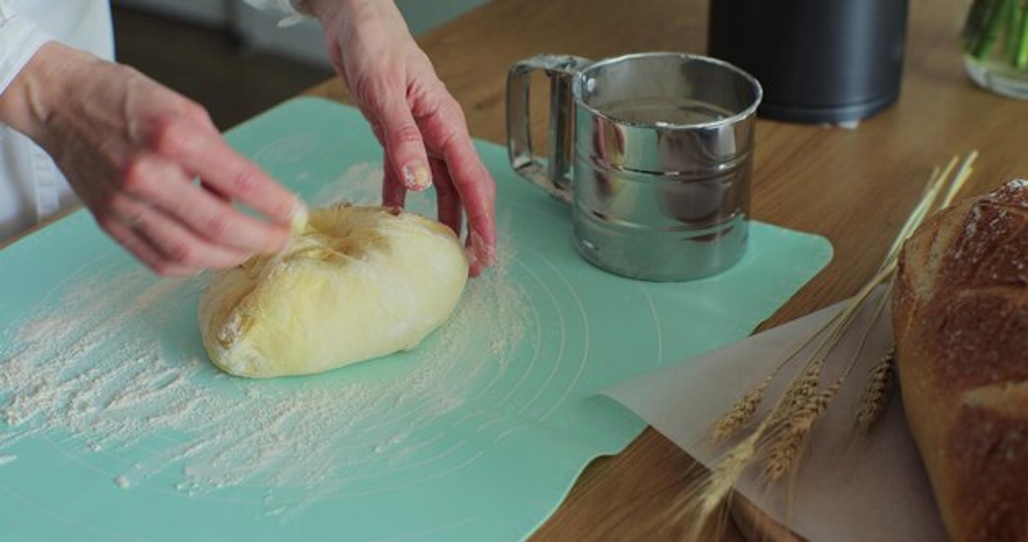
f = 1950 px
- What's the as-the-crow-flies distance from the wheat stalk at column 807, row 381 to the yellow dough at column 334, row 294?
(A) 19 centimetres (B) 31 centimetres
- B
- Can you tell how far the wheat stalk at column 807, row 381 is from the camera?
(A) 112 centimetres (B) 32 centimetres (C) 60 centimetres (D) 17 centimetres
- A
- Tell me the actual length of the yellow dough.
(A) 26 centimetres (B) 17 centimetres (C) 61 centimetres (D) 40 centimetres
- B
